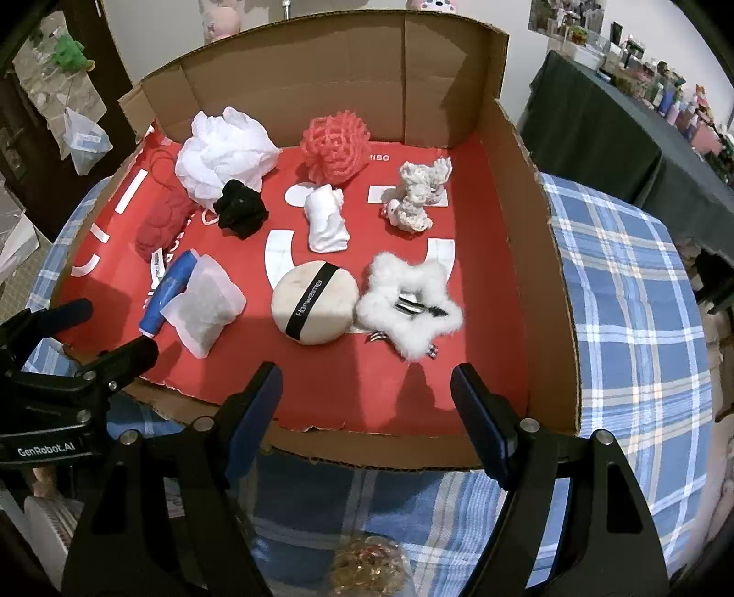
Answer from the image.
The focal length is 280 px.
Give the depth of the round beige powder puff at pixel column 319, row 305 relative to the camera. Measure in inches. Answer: That's 6.5 inches.
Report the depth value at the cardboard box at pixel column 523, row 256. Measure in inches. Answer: Close to 5.3 inches.
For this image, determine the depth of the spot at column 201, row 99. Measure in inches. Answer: The camera is 8.1 inches from the spot at column 201, row 99.
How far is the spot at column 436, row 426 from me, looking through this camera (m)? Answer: I'd say 0.139 metres.
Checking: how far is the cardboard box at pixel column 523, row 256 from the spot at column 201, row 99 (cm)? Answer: Approximately 32.0 centimetres.
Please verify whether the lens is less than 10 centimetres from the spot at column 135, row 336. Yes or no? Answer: no
